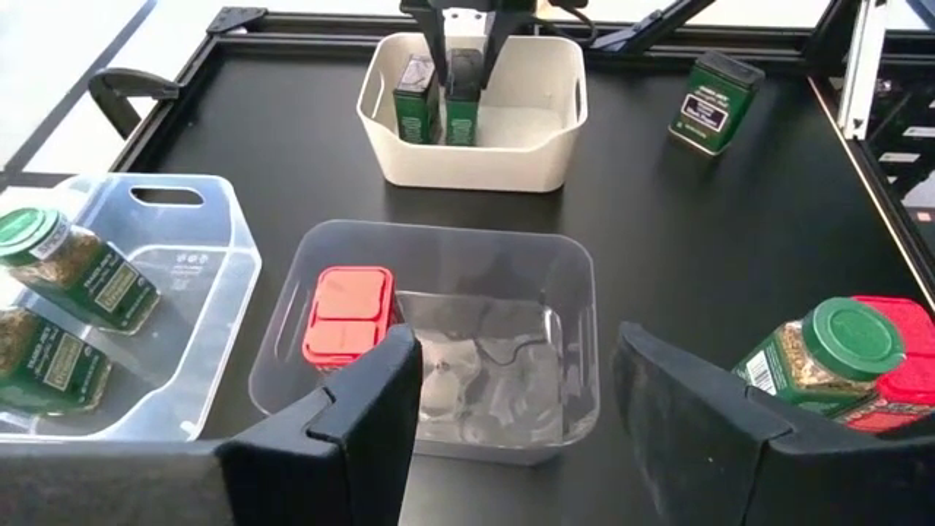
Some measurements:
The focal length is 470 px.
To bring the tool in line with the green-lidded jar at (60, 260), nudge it left.
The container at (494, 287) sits 36.5 cm from the camera.
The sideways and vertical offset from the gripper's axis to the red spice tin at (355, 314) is 8.0 cm left and 6.7 cm down.
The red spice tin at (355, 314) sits 19.1 cm from the gripper's fingertips.
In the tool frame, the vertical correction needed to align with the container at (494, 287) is 8.3 cm down.
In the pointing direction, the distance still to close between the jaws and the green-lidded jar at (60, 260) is 19.7 cm.
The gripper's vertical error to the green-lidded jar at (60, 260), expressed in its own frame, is 4.6 cm down.
